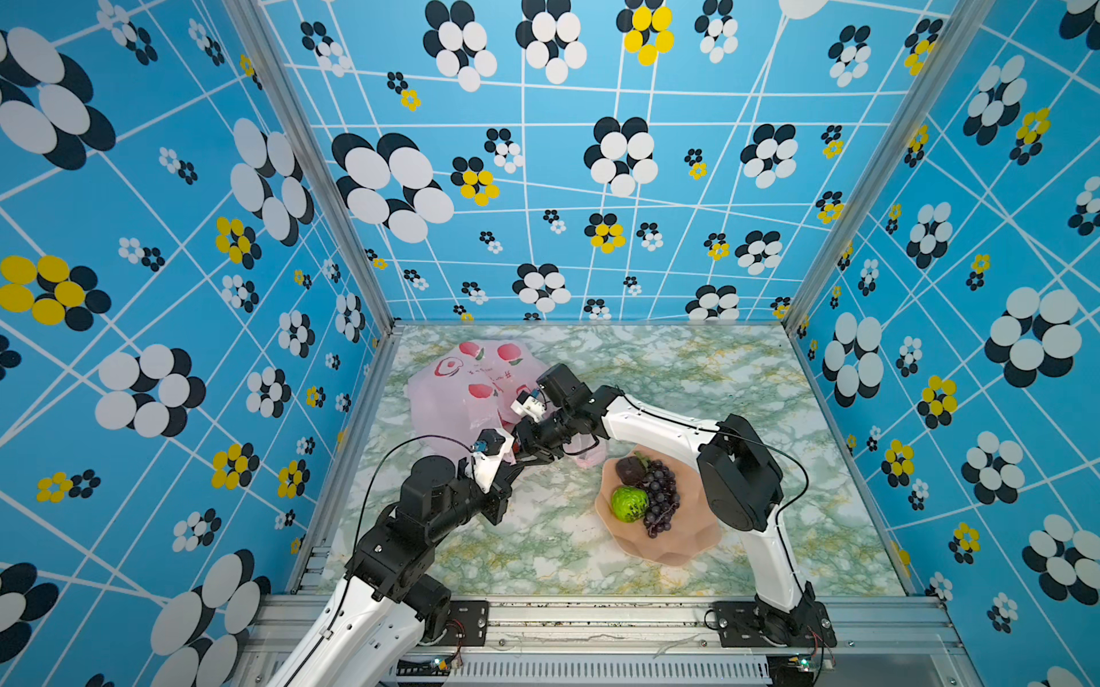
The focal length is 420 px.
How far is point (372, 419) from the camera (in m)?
1.039
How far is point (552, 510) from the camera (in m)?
0.890
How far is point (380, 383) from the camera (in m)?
1.123
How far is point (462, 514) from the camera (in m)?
0.610
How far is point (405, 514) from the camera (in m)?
0.546
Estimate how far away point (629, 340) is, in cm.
118.9
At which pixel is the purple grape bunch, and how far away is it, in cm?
(662, 511), 83.0 cm
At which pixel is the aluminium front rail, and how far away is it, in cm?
(557, 640), 73.9 cm
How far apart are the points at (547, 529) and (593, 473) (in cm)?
15.7
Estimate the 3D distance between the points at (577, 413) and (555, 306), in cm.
58.8
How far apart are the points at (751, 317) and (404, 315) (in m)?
1.037
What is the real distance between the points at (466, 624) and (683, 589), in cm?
40.4
